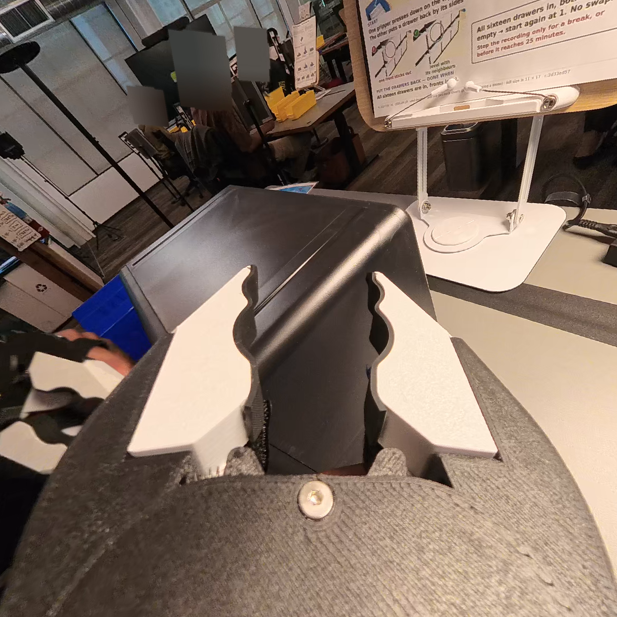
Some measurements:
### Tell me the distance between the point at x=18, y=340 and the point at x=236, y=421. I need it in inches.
9.9

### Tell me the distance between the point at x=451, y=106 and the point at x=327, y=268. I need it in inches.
12.6

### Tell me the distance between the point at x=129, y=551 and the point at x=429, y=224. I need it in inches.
19.7

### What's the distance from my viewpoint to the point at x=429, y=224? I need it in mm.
459

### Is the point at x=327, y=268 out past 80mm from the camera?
yes

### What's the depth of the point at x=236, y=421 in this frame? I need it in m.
0.070

